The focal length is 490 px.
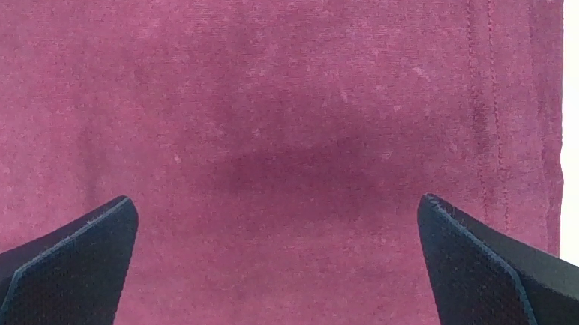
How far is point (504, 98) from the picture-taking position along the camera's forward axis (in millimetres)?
175

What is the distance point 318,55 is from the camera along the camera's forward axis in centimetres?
17.6

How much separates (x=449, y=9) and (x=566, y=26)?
4.1 centimetres

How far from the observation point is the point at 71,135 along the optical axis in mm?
194

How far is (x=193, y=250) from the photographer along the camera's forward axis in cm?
20.5

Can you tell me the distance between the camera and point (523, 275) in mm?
85

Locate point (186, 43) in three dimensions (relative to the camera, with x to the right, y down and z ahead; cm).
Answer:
(-3.8, -4.4, 17.9)

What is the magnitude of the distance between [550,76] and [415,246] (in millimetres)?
81

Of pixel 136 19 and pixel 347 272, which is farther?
pixel 347 272

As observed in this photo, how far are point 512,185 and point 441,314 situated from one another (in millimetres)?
76

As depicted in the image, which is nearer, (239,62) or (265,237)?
(239,62)

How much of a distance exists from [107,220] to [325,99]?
89 mm

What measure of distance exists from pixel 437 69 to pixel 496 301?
10.1 centimetres

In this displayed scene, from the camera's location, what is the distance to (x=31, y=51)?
0.185 meters

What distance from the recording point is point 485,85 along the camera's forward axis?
0.174 m

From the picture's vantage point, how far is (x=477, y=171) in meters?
0.184

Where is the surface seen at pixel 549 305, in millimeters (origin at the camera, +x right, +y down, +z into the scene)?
(39, 22, 74)

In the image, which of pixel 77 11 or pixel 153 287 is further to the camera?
pixel 153 287

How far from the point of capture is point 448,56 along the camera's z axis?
0.172m

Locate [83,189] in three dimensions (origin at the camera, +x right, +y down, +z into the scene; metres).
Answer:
(-0.084, 0.011, 0.201)
